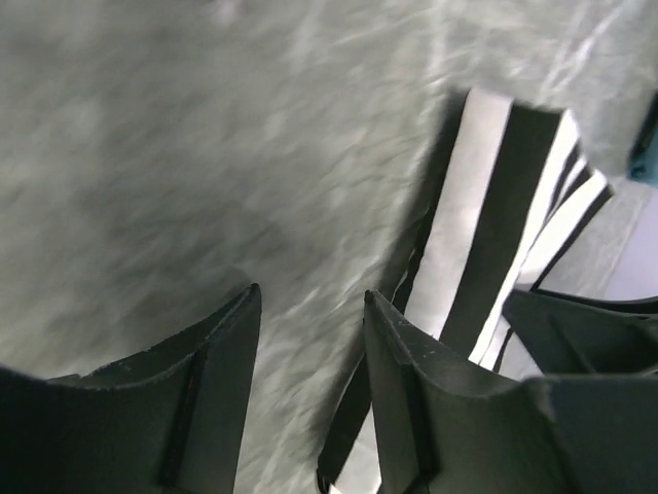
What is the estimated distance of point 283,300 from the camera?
16.4cm

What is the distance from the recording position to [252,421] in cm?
18.3

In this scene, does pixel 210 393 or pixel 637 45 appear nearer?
pixel 210 393

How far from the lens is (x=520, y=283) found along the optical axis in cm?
27.0

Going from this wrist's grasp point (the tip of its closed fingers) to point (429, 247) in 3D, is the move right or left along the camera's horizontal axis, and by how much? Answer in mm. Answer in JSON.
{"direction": "right", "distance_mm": 55}

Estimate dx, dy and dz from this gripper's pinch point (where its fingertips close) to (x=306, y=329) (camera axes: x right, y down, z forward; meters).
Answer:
(-0.003, 0.018, 0.032)

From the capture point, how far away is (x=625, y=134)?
35.1cm

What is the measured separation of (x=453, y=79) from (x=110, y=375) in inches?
6.72

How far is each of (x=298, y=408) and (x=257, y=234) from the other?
0.343ft

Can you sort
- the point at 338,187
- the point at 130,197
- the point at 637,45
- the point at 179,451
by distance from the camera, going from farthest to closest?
the point at 637,45
the point at 338,187
the point at 130,197
the point at 179,451

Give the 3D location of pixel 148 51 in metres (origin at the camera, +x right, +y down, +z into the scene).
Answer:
(-0.044, -0.049, 0.099)

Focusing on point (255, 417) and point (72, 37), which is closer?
point (72, 37)

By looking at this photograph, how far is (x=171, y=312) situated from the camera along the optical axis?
0.436ft

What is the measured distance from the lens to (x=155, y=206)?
0.12 metres

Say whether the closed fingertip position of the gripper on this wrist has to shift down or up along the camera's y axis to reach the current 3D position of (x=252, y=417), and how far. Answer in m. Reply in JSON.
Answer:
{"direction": "down", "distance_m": 0.058}

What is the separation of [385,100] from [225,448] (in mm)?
130

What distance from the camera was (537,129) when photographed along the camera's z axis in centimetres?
16.3

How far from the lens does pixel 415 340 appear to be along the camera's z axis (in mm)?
97

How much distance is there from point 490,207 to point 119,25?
15.4 centimetres

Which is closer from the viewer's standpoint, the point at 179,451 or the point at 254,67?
the point at 179,451

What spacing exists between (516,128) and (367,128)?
0.213ft

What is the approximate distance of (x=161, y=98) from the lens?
0.344 ft

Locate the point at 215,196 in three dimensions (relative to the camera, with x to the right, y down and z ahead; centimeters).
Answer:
(-3.5, -1.7, 12.6)

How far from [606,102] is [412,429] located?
32.9 cm

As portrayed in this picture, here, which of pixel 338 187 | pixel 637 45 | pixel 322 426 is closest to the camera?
pixel 338 187

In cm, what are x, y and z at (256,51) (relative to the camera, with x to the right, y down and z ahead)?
(-2.1, -5.7, 11.6)

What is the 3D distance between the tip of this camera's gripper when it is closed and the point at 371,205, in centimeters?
5.1
